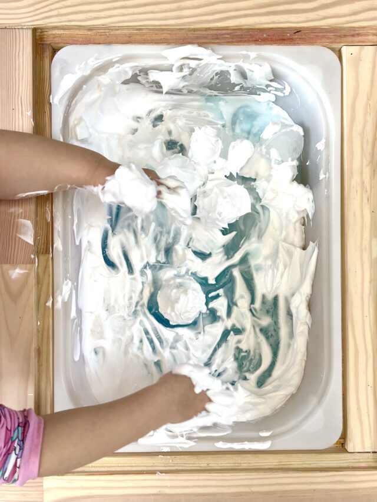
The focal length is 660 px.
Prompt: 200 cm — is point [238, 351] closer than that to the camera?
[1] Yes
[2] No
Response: 1

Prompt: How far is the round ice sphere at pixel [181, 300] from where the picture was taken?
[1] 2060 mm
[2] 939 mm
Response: 2

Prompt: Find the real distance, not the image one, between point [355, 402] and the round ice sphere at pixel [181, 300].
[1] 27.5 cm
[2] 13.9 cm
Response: 1

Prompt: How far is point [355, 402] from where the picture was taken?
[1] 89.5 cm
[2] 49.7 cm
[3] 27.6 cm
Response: 1

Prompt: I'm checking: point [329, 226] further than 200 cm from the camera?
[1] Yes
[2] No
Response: 2

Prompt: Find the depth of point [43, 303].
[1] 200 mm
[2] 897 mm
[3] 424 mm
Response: 2

